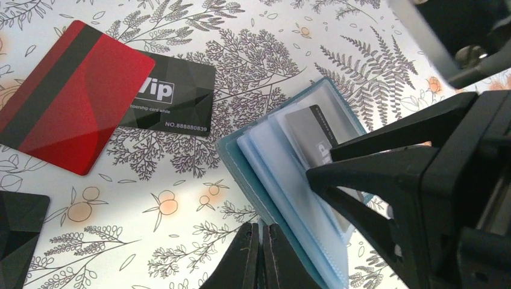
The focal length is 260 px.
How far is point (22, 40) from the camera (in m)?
0.15
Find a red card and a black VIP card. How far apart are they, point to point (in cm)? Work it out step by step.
Red card: pixel (62, 112), depth ~ 15.1 cm
Black VIP card: pixel (171, 108), depth ~ 17.4 cm
Difference across the image ~ 5.7 cm
Depth difference = 17.4 - 15.1 = 2.3 cm
Total distance = sqrt(difference across the image**2 + depth difference**2) = sqrt(5.7**2 + 2.3**2) = 6.1 cm
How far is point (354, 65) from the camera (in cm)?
24.2
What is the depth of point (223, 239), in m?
0.17
